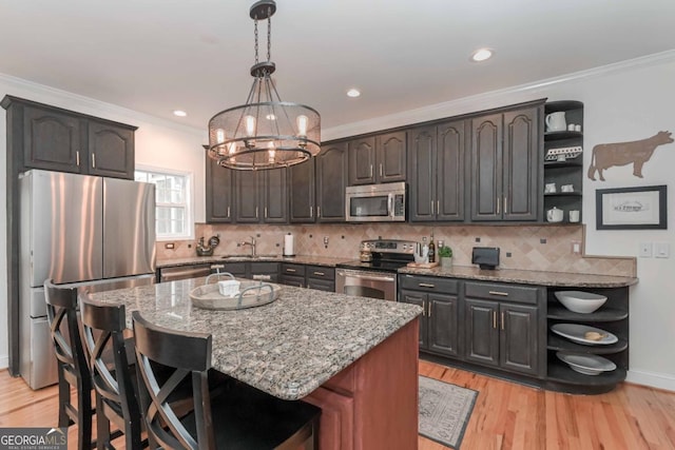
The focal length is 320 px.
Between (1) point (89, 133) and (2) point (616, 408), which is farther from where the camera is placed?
(1) point (89, 133)

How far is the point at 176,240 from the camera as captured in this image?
4316mm

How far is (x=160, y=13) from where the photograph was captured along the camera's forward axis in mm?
2076

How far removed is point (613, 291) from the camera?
2.82 metres

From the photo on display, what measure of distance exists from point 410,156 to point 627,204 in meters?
1.96

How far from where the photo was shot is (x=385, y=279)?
11.4ft

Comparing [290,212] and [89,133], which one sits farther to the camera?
[290,212]

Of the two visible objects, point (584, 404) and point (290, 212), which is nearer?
point (584, 404)

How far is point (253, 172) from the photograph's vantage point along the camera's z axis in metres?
4.66

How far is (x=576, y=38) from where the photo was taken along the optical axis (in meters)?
2.39

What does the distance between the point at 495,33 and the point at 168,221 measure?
4.17 meters

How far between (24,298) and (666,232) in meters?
5.39

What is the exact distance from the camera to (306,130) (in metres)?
1.82

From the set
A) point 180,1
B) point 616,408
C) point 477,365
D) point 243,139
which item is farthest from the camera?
point 477,365

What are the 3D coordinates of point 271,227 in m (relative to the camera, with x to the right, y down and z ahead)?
(-1.03, 0.03, 5.05)

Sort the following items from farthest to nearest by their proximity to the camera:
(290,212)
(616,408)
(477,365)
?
(290,212) > (477,365) > (616,408)

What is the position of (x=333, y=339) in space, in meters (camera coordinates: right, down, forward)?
(-0.01, 0.44, 1.24)

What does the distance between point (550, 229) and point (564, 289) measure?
603 mm

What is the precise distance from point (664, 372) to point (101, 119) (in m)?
5.53

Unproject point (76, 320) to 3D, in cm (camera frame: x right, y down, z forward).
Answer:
(-122, 45, 151)

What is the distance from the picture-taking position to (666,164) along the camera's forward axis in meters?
2.65

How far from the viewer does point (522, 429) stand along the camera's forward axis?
2.15 metres

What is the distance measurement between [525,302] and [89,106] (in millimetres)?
4755
